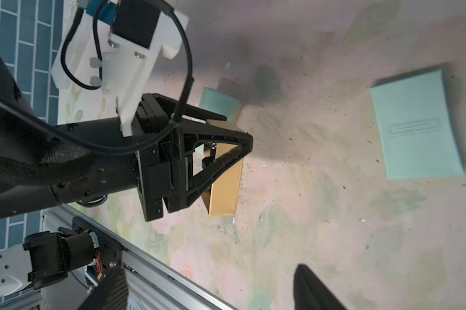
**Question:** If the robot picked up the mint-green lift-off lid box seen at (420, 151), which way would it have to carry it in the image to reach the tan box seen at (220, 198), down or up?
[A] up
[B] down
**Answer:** B

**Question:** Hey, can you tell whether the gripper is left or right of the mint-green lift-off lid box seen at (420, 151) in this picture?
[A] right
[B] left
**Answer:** B

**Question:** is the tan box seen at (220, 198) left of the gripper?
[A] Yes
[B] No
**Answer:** B

